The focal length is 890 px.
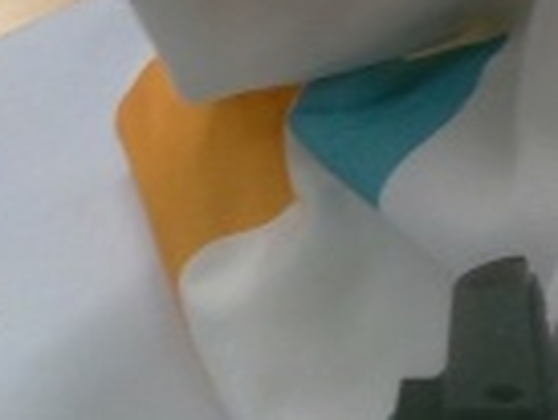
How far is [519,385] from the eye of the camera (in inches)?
3.12

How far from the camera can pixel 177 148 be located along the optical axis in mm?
229

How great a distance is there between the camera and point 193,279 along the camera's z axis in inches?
8.62

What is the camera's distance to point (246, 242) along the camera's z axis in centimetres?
21.7

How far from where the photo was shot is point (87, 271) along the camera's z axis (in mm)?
258

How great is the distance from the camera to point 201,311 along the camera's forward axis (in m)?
0.216

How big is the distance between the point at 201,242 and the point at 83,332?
0.047 m

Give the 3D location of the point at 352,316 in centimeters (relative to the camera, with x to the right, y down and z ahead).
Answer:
(1.7, 2.4, 20.0)

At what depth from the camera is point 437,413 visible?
0.083 m

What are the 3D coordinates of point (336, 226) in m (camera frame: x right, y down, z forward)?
(0.014, 0.004, 0.206)

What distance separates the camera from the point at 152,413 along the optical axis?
0.753 feet

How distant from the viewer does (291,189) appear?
0.216 m

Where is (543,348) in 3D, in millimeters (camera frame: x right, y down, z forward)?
(28, 15, 91)
